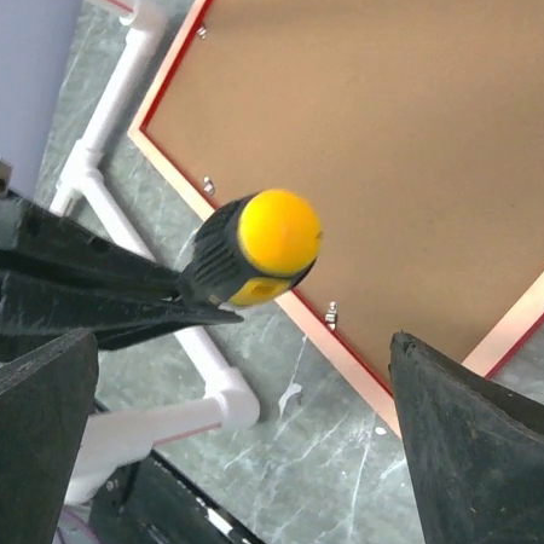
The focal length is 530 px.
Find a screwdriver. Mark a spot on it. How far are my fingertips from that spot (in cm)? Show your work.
Where the fingertips would meet: pixel (241, 339), depth ~ 14.9 cm
Screwdriver: pixel (258, 238), depth ~ 12.3 cm
Ahead = object depth - fingertip depth = 12.3 - 14.9 = -2.6 cm
Right of the fingertips ~ 0.5 cm
Down from the fingertips ~ -2.7 cm
Total distance = sqrt(ahead**2 + right**2 + down**2) = sqrt((-2.6)**2 + 0.5**2 + (-2.7)**2) = 3.8 cm
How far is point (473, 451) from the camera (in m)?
0.088
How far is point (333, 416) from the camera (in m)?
0.401
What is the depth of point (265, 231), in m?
0.123
